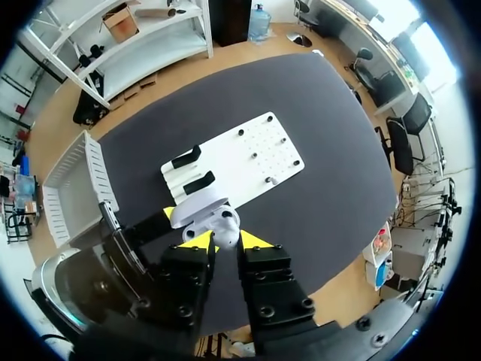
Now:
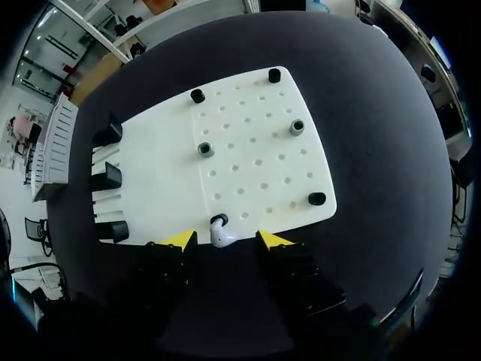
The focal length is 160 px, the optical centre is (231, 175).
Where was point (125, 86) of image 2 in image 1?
[170, 124]
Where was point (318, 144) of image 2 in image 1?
[291, 144]
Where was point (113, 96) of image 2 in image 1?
[159, 132]
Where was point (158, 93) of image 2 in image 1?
[209, 130]
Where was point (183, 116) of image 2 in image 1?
[237, 142]
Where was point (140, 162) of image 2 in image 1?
[219, 168]
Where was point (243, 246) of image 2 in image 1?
[277, 187]
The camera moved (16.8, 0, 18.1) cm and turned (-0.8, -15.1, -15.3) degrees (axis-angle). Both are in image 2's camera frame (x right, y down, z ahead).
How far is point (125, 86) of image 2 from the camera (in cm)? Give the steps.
In image 1: (170, 124)
Lens distortion: too large to triangulate
Depth ≈ 19.6 cm
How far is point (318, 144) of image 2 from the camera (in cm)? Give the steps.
In image 1: (291, 144)
Lens distortion: too large to triangulate
Depth ≈ 12.2 cm
